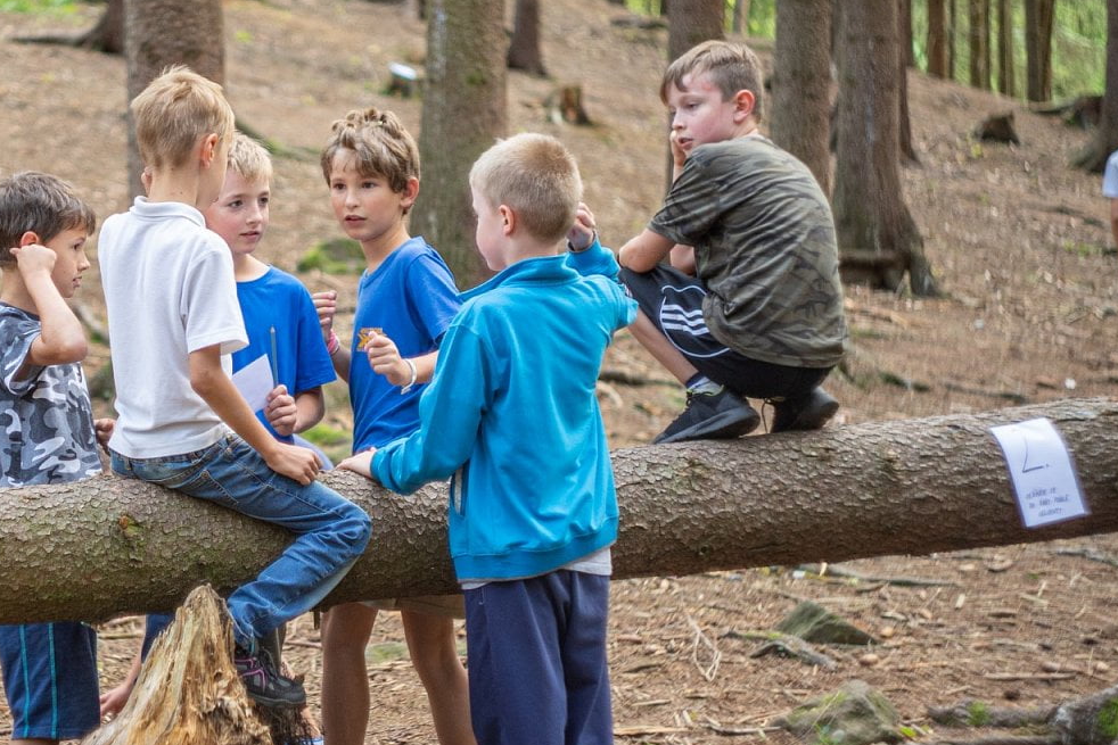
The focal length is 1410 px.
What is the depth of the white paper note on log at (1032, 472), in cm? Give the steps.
Opposite edges: (1023, 421), (1059, 521)
Physical size ≈ 32.8 cm
Apparent size = √((1059 − 1023)² + (521 − 421)²) = 106 px
Depth = focal length × physical size / apparent size = 1410 × 32.8 / 106 = 436.3 cm
